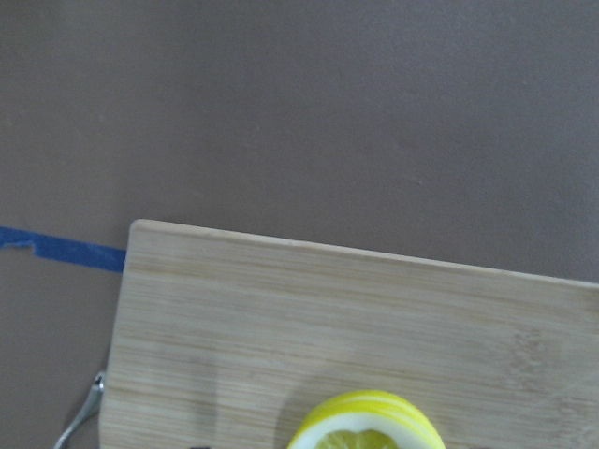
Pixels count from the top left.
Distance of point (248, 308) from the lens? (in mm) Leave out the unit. 167
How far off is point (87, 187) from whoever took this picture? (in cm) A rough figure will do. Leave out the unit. 19
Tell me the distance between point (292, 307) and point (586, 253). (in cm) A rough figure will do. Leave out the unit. 12
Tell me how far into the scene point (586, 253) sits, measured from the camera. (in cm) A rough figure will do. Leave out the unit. 18
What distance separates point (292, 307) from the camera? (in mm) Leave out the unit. 167
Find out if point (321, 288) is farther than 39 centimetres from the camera nope
